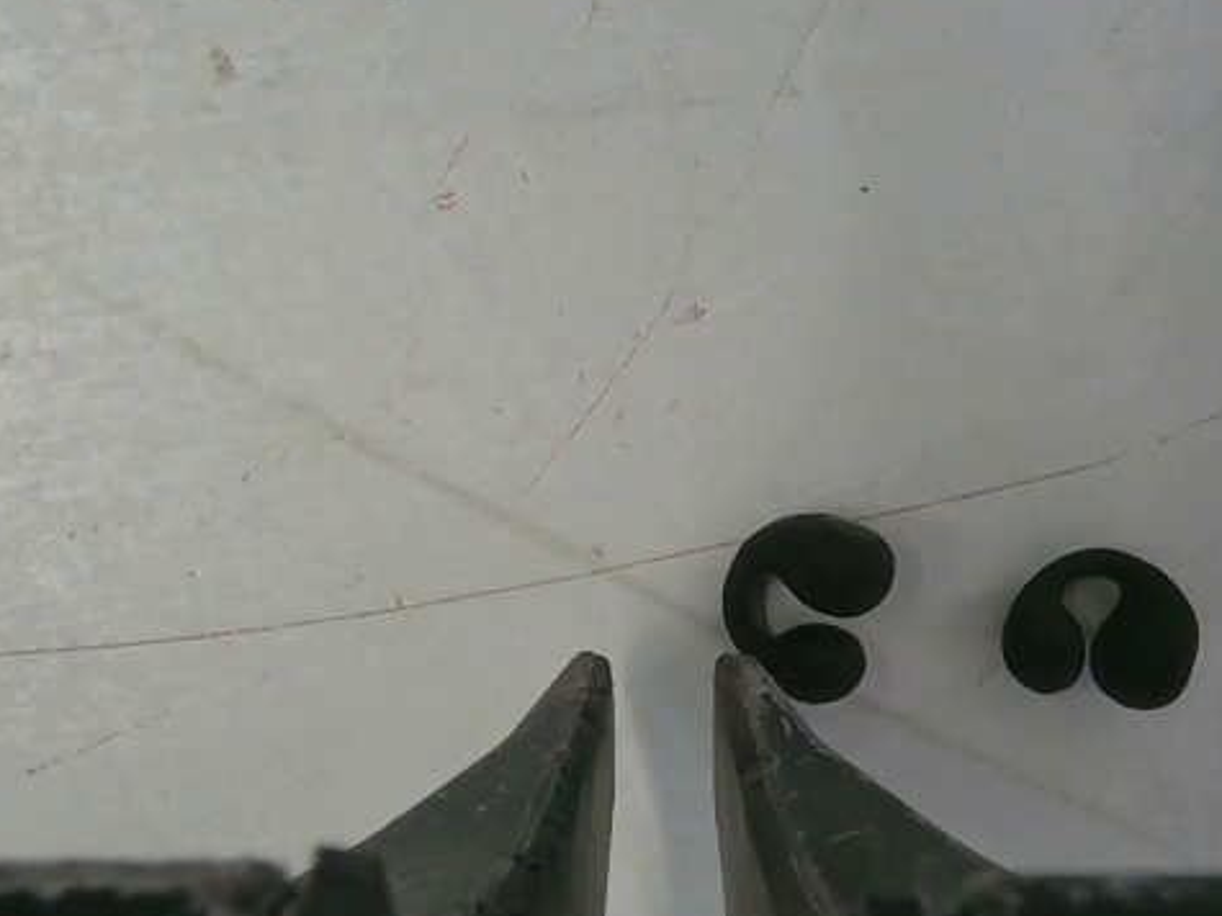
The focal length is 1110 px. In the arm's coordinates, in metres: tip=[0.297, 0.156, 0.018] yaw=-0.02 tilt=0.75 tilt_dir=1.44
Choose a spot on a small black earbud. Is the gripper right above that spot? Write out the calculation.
Small black earbud: pixel (1148, 631)
Where the gripper would land: (649, 653)
Gap right in the image ≈ 0.071 m
Gap up in the image ≈ 0.002 m
Image right, in the arm's axes = (cos(yaw), sin(yaw)) = (cos(-0.02), sin(-0.02)) = (1.000, -0.020)
Image up, in the arm's axes = (-sin(yaw), cos(yaw)) = (0.020, 1.000)
Move = gap right · image right + gap up · image up = 0.071 · (1.000, -0.020) + 0.002 · (0.020, 1.000) = (0.071, 0.001) m
Goal = tip + move = (0.297, 0.156) + (0.071, 0.001) = (0.368, 0.157) m
Length of the move = √(0.071² + 0.001²) = 0.071 m
Lined up (within 0.02 m)? 0.071 ≥ 0.02, so no
